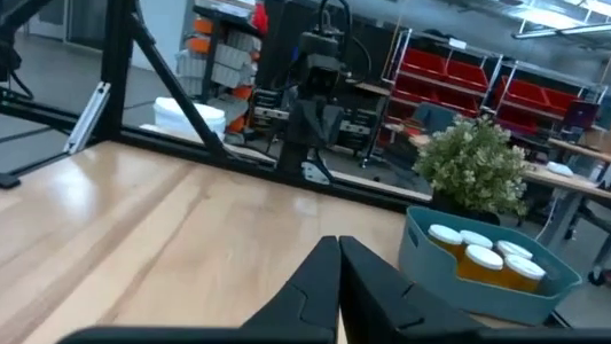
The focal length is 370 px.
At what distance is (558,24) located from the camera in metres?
4.299

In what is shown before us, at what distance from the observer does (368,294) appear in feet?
0.232

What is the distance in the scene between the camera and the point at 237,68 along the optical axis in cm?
287.8

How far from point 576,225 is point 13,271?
4.403 m

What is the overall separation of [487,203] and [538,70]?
178.28 inches

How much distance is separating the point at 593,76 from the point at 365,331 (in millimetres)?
5538

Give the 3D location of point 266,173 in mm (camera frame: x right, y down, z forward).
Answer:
(-77, 4, 729)

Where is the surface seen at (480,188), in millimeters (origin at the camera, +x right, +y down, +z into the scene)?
(277, 27, 589)

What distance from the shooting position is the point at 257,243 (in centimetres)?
48.6

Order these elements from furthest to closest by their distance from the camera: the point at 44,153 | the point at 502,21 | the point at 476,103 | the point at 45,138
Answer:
the point at 502,21 > the point at 476,103 > the point at 45,138 > the point at 44,153

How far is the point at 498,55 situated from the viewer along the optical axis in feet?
13.717

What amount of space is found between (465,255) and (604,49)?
5.217m

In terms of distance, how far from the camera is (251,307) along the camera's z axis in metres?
0.362

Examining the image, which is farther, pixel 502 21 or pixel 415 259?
pixel 502 21

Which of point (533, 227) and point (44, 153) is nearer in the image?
point (44, 153)

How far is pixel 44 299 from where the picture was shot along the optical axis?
0.989ft

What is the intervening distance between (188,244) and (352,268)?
39.3 centimetres

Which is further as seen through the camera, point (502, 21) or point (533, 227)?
point (502, 21)

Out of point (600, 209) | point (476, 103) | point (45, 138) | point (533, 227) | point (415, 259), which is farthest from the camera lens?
point (476, 103)

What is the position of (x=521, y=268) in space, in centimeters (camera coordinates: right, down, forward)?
(26.8, 12.1, 45.8)

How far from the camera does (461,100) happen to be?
378.7 cm

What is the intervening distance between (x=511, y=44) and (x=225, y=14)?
11.195ft

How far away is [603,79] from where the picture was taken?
4366 mm
